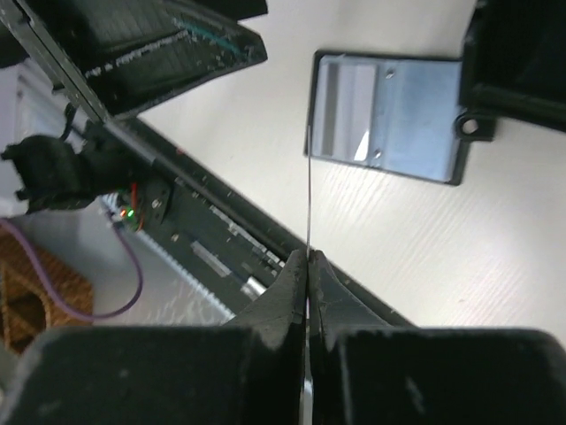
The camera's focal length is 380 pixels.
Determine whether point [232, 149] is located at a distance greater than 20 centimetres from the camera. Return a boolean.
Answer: True
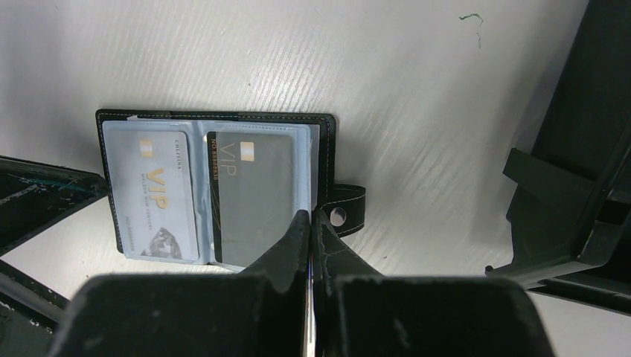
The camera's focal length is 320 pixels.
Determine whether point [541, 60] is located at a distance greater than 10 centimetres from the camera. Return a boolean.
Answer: True
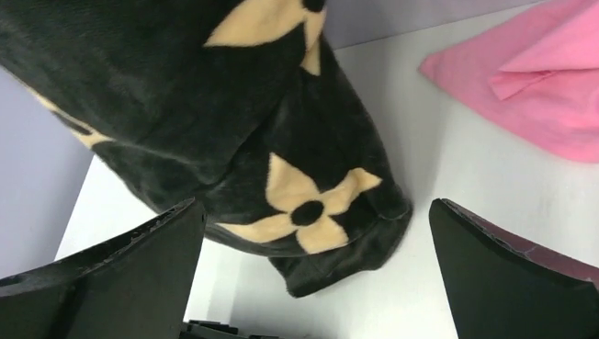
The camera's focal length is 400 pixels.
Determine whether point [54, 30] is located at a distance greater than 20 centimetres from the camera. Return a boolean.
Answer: True
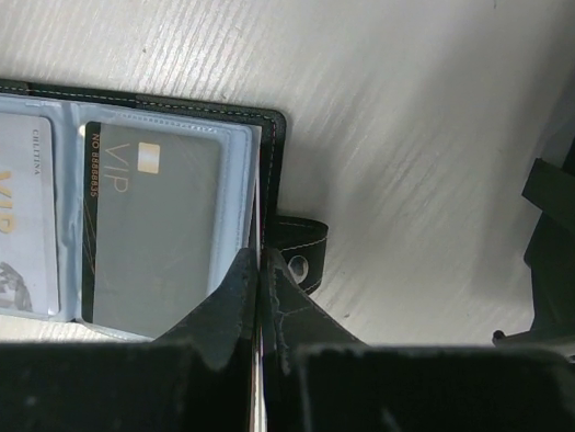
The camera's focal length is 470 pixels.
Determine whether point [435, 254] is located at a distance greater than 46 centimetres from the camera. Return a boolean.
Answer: False
